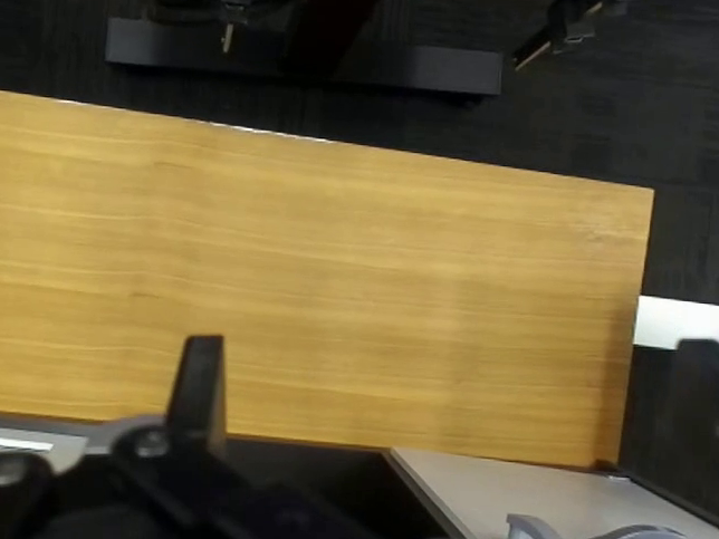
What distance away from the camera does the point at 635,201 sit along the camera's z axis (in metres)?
1.053

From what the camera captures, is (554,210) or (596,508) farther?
(554,210)

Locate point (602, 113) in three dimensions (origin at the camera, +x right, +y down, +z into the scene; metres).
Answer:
(0.405, -0.263, 1.409)

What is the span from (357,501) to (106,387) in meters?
0.320

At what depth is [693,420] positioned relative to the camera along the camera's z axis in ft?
0.513

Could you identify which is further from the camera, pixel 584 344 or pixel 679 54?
pixel 679 54

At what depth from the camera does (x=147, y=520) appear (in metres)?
0.106

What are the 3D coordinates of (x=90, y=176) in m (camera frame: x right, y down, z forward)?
(-0.316, -0.109, 0.941)

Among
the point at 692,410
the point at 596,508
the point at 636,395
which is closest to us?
the point at 692,410

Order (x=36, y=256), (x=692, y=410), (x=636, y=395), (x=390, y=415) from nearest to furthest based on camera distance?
(x=692, y=410), (x=36, y=256), (x=390, y=415), (x=636, y=395)

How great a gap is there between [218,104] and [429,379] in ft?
1.902

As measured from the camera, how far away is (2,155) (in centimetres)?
92.4

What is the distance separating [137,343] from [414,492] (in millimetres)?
382

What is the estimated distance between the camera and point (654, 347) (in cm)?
140.9

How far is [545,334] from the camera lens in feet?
3.397

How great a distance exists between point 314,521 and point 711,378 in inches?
3.51

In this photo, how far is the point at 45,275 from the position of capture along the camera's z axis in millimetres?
931

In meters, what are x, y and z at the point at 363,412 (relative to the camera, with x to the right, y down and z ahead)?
(0.004, 0.173, 0.995)

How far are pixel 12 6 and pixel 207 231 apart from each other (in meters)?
0.588

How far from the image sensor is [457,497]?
76.6 centimetres

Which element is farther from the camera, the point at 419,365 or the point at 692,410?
the point at 419,365

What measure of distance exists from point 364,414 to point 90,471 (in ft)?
2.934

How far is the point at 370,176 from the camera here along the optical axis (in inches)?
39.18
